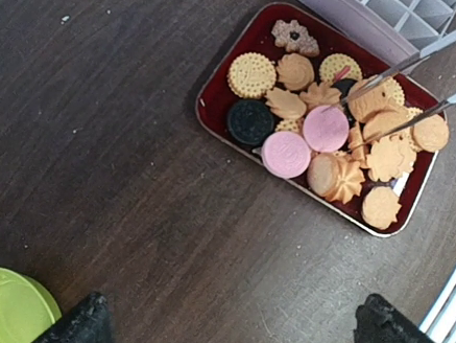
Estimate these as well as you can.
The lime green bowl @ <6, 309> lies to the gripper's left.
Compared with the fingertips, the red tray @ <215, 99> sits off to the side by 2 cm to the left.
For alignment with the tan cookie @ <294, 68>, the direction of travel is right.
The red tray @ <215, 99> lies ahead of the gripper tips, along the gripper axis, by 26 cm.
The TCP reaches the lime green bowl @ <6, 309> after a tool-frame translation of 23 cm to the left, 19 cm down and 11 cm forward.
